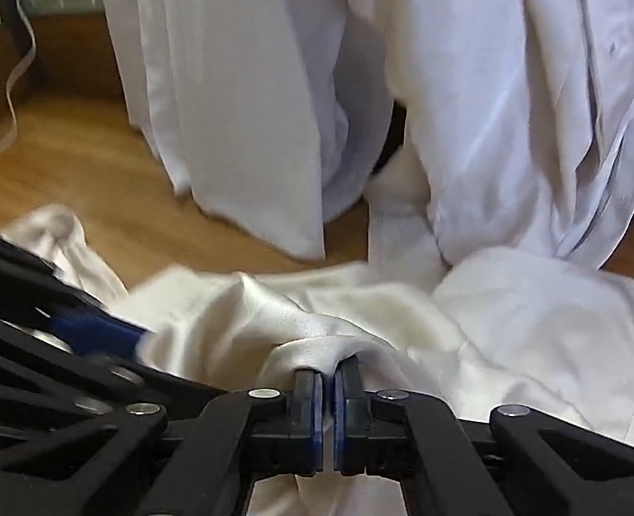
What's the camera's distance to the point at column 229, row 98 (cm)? Approximately 43 cm.
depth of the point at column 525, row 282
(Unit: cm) 39 cm.
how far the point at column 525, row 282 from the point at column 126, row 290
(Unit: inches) I'd say 13 in.
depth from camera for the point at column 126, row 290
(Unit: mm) It's 464 mm away.
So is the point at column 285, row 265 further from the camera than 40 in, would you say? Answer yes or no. No
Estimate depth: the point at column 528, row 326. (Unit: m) Its depth is about 0.38 m.
